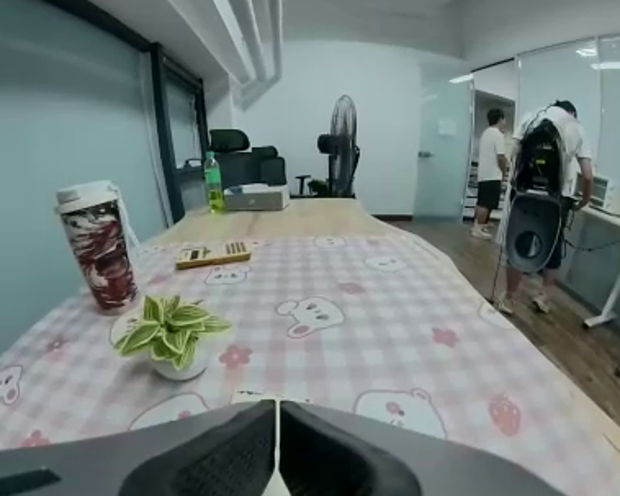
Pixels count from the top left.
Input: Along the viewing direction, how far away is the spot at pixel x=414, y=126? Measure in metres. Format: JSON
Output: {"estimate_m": 3.1}
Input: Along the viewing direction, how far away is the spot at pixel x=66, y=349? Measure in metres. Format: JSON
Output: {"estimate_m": 0.2}
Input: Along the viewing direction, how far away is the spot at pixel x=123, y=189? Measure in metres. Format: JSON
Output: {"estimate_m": 1.0}
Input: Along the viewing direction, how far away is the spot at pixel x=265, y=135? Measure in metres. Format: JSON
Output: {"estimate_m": 3.0}
